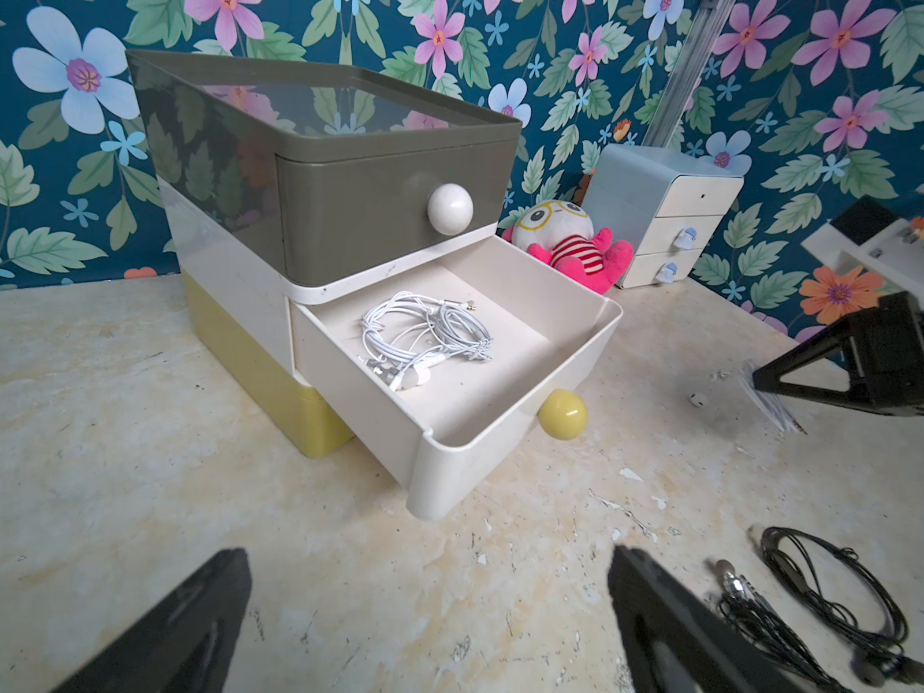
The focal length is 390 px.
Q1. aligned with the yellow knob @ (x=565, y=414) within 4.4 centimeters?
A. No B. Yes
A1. A.

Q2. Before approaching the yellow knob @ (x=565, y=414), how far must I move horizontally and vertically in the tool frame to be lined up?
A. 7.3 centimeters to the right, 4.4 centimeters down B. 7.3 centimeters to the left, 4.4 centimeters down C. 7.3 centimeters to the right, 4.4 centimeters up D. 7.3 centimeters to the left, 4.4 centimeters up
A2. A.

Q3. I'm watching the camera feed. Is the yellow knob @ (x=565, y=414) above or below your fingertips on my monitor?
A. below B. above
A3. B.

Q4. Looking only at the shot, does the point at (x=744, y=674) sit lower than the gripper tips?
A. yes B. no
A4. A.

